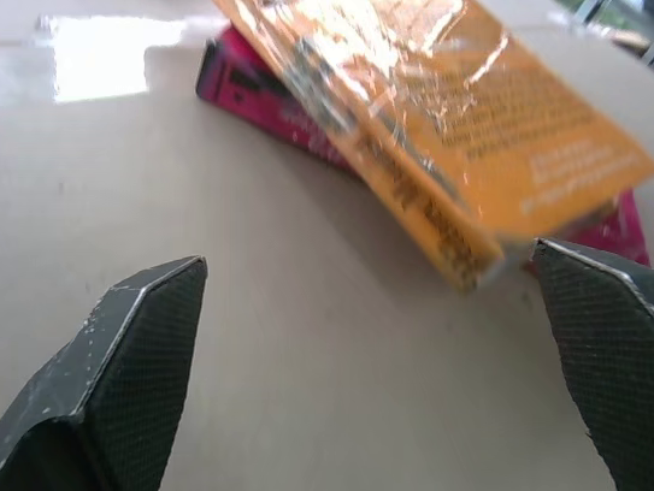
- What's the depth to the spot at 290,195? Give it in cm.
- 20.0 centimetres.
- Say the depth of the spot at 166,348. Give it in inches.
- 3.1 inches.
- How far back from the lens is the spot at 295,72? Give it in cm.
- 19.8 centimetres.
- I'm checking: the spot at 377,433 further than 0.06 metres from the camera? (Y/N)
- Y.
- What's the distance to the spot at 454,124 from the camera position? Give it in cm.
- 19.1 centimetres.
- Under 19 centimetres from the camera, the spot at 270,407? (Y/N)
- Y.
